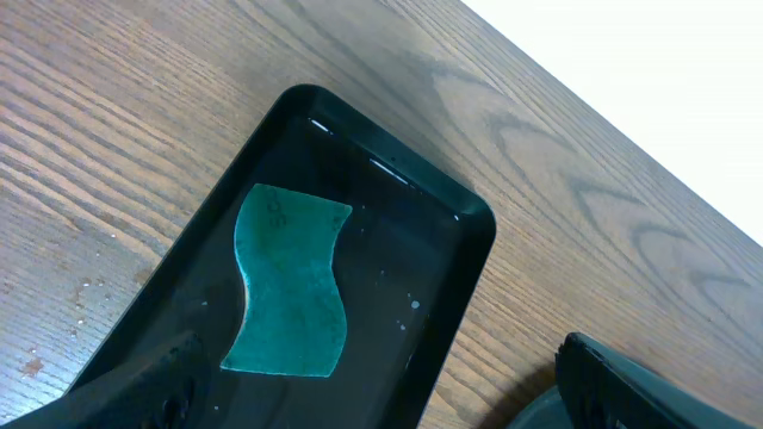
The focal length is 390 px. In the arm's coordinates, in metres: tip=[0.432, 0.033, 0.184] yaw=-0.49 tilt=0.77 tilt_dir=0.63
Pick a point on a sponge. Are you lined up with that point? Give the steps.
Sponge: pixel (290, 286)
Spot straight below the gripper: (283, 320)
Error right in the image ≈ 0.003 m
Error up in the image ≈ 0.021 m
Image right, in the arm's axes = (cos(yaw), sin(yaw)) = (cos(-0.49), sin(-0.49)) = (0.882, -0.471)
Image up, in the arm's axes = (-sin(yaw), cos(yaw)) = (0.471, 0.882)
Move = error right × image right + error up × image up = 0.003 × (0.882, -0.471) + 0.021 × (0.471, 0.882) = (0.013, 0.017) m
Target = tip + move = (0.432, 0.033) + (0.013, 0.017) = (0.445, 0.050) m
Length of the move = √(0.013² + 0.017²) = 0.021 m
Lined up (within 0.02 m)? 0.021 ≥ 0.02, so no
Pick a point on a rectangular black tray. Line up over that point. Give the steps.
Rectangular black tray: pixel (459, 257)
Spot straight below the gripper: (283, 320)
Error right in the image ≈ 0.140 m
Error up in the image ≈ 0.048 m
Image right, in the arm's axes = (cos(yaw), sin(yaw)) = (cos(-0.49), sin(-0.49)) = (0.882, -0.471)
Image up, in the arm's axes = (-sin(yaw), cos(yaw)) = (0.471, 0.882)
Move = error right × image right + error up × image up = 0.140 × (0.882, -0.471) + 0.048 × (0.471, 0.882) = (0.146, -0.024) m
Target = tip + move = (0.432, 0.033) + (0.146, -0.024) = (0.578, 0.009) m
Length of the move = √(0.146² + (-0.024)²) = 0.148 m
Lined up to begin with (within 0.02 m)? 0.148 ≥ 0.02, so no
